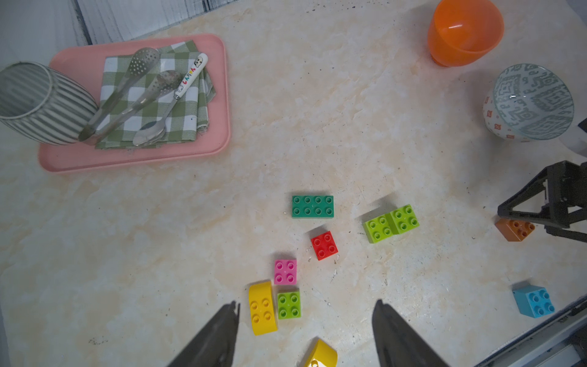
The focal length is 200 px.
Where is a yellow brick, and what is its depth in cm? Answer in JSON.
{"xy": [260, 291], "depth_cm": 28.5}
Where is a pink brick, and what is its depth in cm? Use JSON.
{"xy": [286, 266], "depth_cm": 28.9}
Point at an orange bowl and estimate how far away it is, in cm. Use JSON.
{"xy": [465, 31], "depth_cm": 35.2}
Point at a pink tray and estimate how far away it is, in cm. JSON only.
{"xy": [78, 61], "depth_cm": 34.5}
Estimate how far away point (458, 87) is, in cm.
35.8
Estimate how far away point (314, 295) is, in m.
0.299
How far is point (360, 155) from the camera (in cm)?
33.6
